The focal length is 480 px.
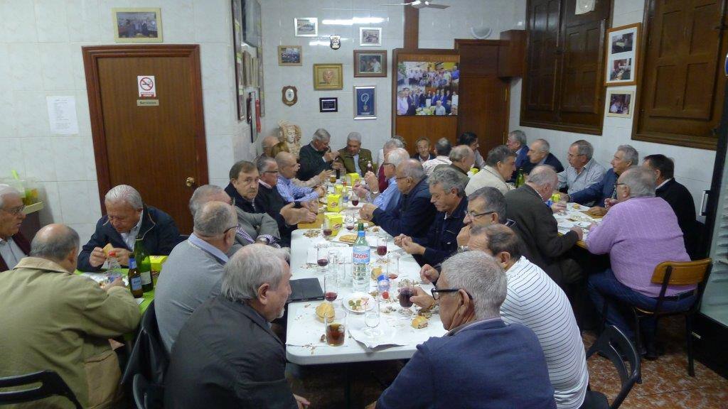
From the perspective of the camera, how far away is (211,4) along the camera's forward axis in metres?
4.86

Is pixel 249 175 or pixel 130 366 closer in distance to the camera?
pixel 130 366

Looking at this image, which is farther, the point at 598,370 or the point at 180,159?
the point at 180,159

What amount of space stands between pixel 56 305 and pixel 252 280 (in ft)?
3.10

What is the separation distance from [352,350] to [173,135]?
12.3 feet

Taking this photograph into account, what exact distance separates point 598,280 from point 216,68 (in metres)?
4.13

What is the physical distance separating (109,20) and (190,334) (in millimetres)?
4193

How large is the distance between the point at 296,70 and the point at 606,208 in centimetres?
553

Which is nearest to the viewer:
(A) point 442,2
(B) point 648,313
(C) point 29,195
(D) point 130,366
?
(D) point 130,366

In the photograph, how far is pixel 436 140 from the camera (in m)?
8.69

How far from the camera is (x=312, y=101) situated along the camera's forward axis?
854 centimetres

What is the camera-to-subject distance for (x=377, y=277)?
10.1 feet

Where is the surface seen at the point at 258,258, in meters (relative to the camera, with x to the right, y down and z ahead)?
(-0.44, 0.22, 2.01)

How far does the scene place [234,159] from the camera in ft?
17.7

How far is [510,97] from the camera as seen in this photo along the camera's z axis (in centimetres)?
899

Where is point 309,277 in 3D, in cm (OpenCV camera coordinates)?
(-36, 48, 319)

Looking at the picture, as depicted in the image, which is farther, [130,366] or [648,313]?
[648,313]

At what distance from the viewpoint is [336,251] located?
358 centimetres

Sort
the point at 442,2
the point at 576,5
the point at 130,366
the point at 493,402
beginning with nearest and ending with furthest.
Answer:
the point at 493,402 → the point at 130,366 → the point at 576,5 → the point at 442,2

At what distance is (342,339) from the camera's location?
2348mm

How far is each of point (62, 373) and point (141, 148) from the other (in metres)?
3.42

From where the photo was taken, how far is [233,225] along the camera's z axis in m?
2.68

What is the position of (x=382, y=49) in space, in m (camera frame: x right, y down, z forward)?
(0.32, -2.72, 8.49)
